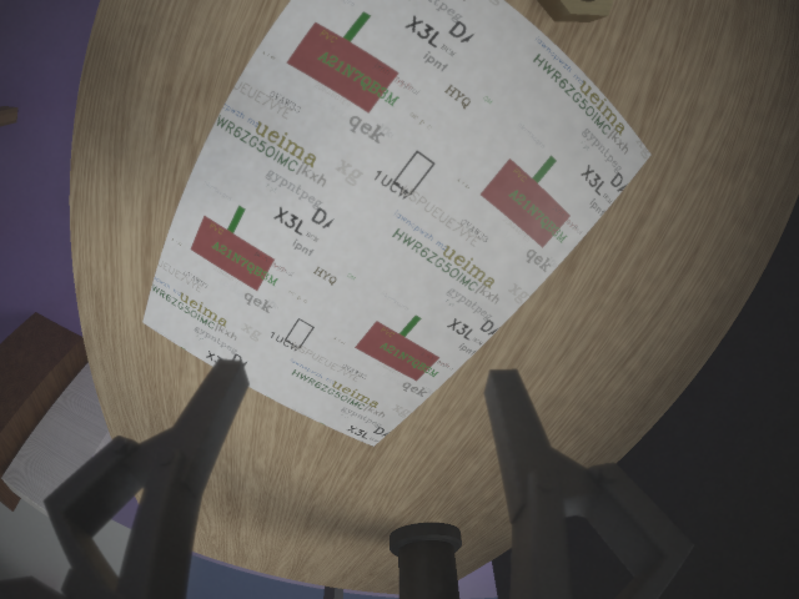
For the fingers to line up with point <437, 1>, the hand should shift 3 centimetres to the right.
To bring the tool in line with point <290, 287>, nudge it left.
Aiming the tool tip at the sheet of paper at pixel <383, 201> without moving forward requires 0 centimetres to the right and 2 centimetres up.
Only counting the approach direction, the sheet of paper is forward of the fingertip plane by 11 centimetres.
Point <290, 287> lies at roughly 21 centimetres from the camera.
